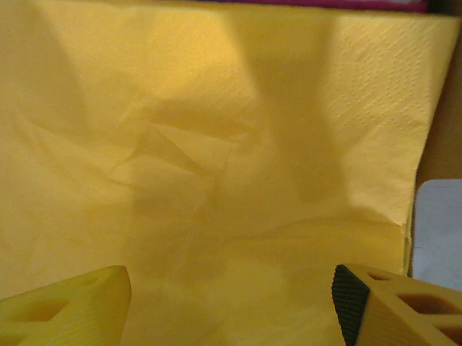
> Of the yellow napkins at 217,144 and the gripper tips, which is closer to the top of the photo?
the yellow napkins at 217,144
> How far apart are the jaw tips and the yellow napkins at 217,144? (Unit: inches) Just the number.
2
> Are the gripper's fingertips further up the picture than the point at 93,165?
no
